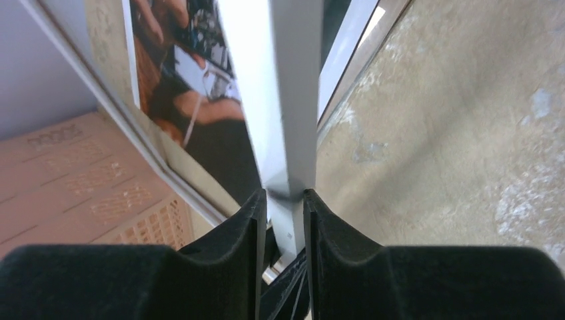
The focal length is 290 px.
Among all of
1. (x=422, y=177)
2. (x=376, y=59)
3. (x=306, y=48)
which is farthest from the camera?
(x=422, y=177)

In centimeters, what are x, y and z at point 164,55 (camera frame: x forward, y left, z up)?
(35.1, 15.0, 13.3)

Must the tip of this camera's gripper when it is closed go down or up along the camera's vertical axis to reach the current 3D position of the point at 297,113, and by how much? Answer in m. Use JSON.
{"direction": "up", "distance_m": 0.034}

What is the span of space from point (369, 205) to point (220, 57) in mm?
203

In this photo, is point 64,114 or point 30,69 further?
point 64,114

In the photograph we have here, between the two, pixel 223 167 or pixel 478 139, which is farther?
pixel 223 167

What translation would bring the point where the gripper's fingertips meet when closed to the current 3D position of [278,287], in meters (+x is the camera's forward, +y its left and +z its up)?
(0.045, 0.005, -0.067)

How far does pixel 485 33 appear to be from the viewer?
15.3 centimetres

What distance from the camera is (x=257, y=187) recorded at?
0.357 m

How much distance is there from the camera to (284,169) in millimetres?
123

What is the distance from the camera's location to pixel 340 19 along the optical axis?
195 millimetres

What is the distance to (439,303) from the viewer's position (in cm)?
3.0

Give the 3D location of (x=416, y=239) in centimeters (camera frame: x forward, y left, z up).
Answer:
(24.5, -11.0, -6.3)

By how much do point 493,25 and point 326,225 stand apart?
143 millimetres

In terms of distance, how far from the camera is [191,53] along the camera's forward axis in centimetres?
31.6

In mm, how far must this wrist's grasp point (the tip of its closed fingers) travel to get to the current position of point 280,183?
18

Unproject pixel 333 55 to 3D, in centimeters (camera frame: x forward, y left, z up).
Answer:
(21.1, -3.3, 8.0)

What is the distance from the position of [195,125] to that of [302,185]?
282mm

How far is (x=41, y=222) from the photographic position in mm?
427

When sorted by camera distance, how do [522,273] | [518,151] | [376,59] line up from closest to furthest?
[522,273] → [518,151] → [376,59]

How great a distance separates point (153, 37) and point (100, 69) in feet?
0.800

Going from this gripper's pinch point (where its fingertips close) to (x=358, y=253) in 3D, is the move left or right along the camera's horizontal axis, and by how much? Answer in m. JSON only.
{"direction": "right", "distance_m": 0.019}

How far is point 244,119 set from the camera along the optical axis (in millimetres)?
310

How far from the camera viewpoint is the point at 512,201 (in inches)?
7.21

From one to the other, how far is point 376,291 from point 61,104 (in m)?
0.742

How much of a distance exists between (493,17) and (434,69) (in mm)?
37

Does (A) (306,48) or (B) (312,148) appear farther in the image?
(B) (312,148)
